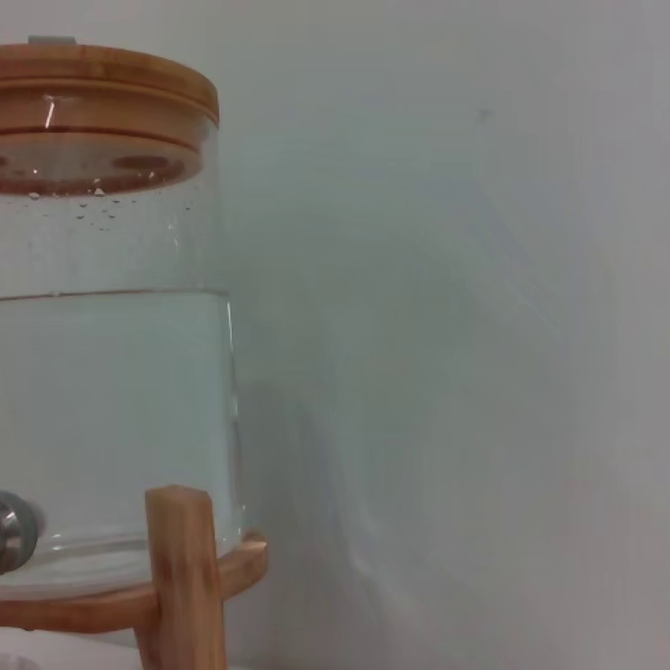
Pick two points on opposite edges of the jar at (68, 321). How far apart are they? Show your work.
Actual size ≈ 22.1 cm
Opposite edges: (43, 44), (94, 591)
Size in pixels = √((94 − 43)² + (591 − 44)²) = 549 px
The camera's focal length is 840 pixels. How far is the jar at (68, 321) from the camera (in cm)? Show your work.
Distance from the camera = focal length × actual size / size in pixels = 840 × 22.1 / 549 = 33.8 cm
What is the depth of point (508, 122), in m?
0.43
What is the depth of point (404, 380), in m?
0.47
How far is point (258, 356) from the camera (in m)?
0.52
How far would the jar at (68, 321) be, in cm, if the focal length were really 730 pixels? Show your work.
Distance from the camera = focal length × actual size / size in pixels = 730 × 22.1 / 549 = 29.4 cm
